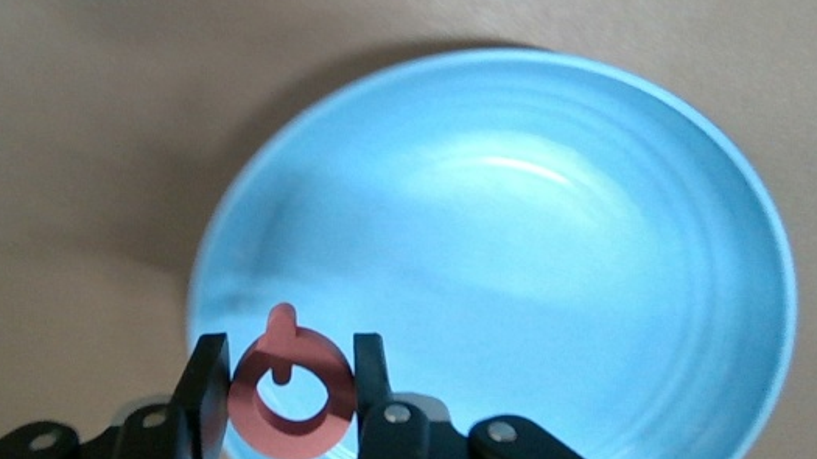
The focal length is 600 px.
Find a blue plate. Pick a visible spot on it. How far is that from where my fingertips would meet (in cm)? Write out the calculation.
Where the fingertips would meet: at (290, 363), depth ≈ 16.4 cm
Blue plate: at (564, 254), depth ≈ 21.5 cm
Ahead = object depth − fingertip depth = 21.5 − 16.4 = 5.1 cm
Right of the fingertips ≈ 9.5 cm
Down from the fingertips ≈ -2.0 cm
Total distance = √(ahead² + right² + down²) = √(5.1² + 9.5² + (-2.0)²) = 11.0 cm
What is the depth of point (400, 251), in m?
0.22
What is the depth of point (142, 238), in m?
0.22
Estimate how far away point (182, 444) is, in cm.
10.9
